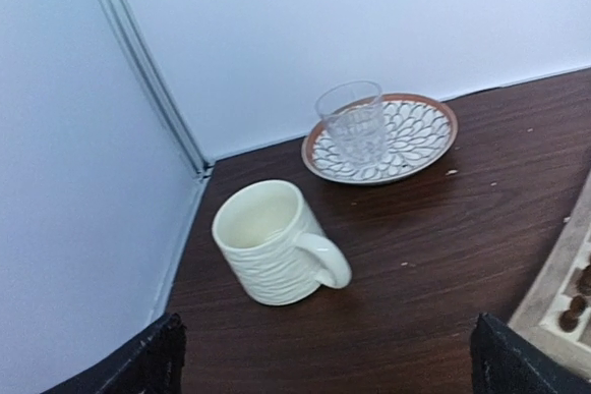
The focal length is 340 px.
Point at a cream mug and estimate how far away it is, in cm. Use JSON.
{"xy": [268, 246], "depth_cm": 27.5}
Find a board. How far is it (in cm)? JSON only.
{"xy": [588, 355], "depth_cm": 16.5}
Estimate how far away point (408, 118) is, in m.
0.495
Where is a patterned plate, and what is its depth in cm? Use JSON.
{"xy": [421, 124], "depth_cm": 47.4}
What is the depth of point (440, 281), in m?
0.288
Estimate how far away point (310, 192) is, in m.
0.446
